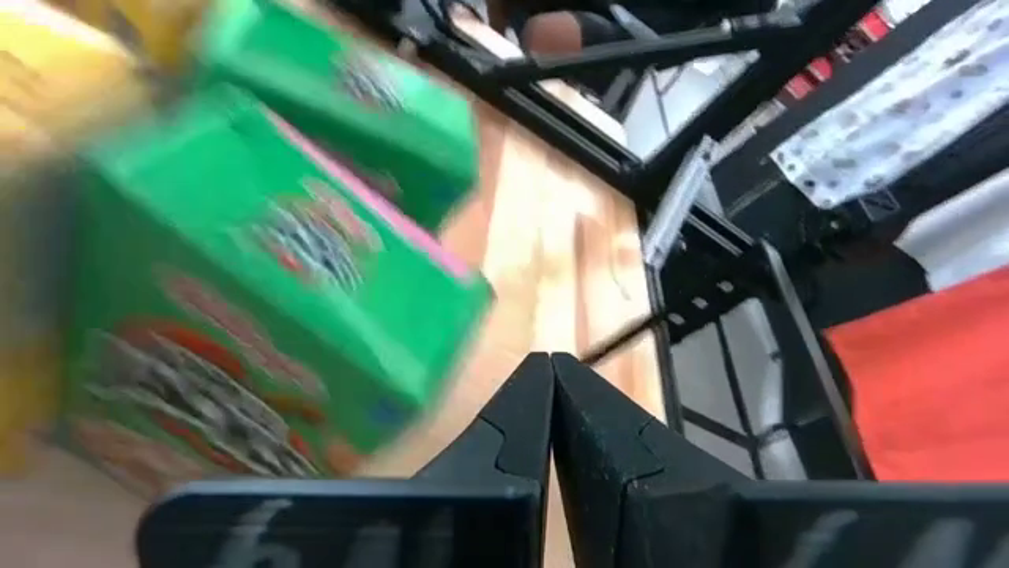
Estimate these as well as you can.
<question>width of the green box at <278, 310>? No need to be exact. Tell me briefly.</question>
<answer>That'd be about 70 millimetres.</answer>
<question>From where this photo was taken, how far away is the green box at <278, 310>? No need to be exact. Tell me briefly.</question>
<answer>That's 91 millimetres.</answer>
